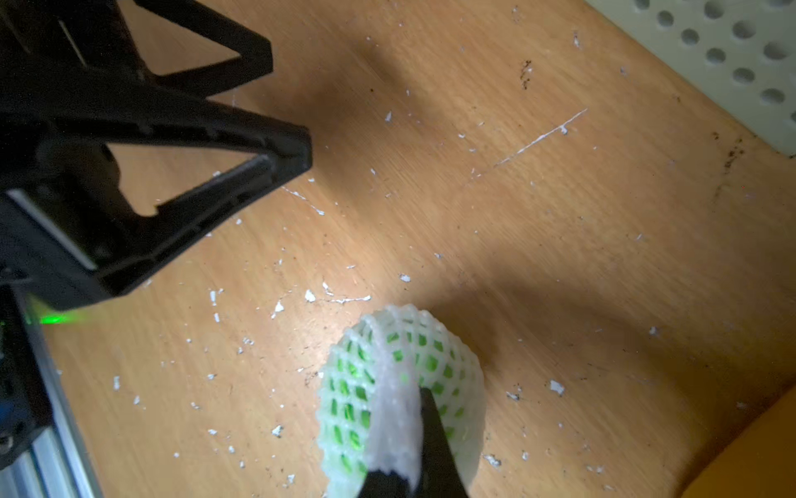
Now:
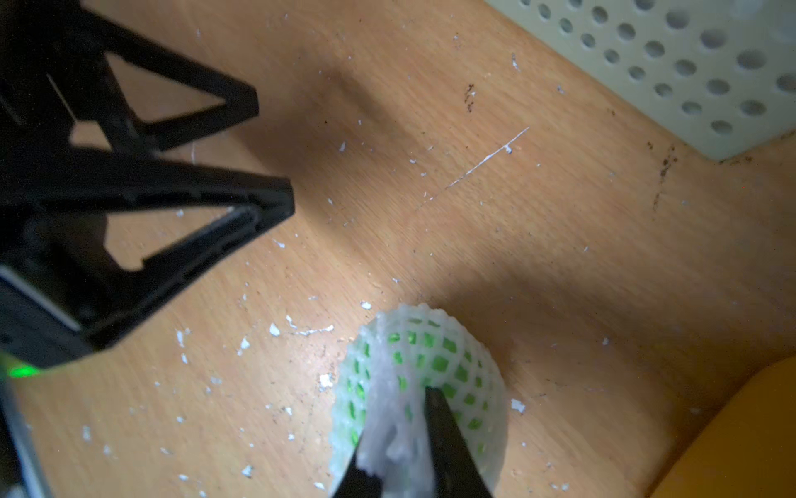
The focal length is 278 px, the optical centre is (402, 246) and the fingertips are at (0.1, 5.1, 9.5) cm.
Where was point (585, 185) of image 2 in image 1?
[643, 172]
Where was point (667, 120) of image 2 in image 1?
[738, 109]
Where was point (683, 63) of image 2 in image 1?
[774, 48]
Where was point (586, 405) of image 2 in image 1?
[627, 392]
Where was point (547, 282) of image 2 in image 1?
[596, 268]
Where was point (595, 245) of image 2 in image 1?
[649, 233]
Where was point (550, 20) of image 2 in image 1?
out of view
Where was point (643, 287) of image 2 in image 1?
[696, 279]
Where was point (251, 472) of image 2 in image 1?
[281, 432]
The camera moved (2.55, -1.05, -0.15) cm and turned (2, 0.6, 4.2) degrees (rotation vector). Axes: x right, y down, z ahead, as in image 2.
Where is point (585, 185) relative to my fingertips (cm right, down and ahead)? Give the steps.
In image 1: (643, 172)
Lens distortion: small
Without the rotation = (643, 172) rotated by (-2, -0.6, -4.2) degrees = (630, 166)
Shift in x = 630 − 585 = 45 px
Pixels from centre = 630 − 402 = 228 px
Depth = (focal length × move right − pixels from centre × move ahead) ÷ shift = (278 × 2.55 − 228 × (-0.15)) ÷ 45 = (708.9 − (-34.2)) ÷ 45 = 743.1 ÷ 45 = 16.5 cm
Right of the camera ≈ 10.8 cm
Down from the camera ≈ -3.4 cm
Offset = (right, down, depth) − fingertips = (10.8, -3.4, 16.5) − (0.1, 5.1, 9.5) = (10.7, -8.5, 7.0) cm
Between the fingers? no
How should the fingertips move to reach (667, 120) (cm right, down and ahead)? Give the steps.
In image 1: (738, 109)
Lens distortion: small
Without the rotation = (738, 109) rotated by (-2, -0.6, -4.2) degrees = (715, 99)
Shift in x = 715 − 667 = 48 px
Pixels from centre = 715 − 402 = 313 px
Depth = (focal length × move right − pixels from centre × move ahead) ÷ shift = (278 × 2.55 − 313 × (-0.15)) ÷ 48 = (708.9 − (-46.95)) ÷ 48 = 755.85 ÷ 48 = 15.7 cm
Right of the camera ≈ 15.0 cm
Down from the camera ≈ -6.7 cm
Offset = (right, down, depth) − fingertips = (15.0, -6.7, 15.7) − (0.1, 5.1, 9.5) = (14.9, -11.8, 6.2) cm
Between the fingers? no
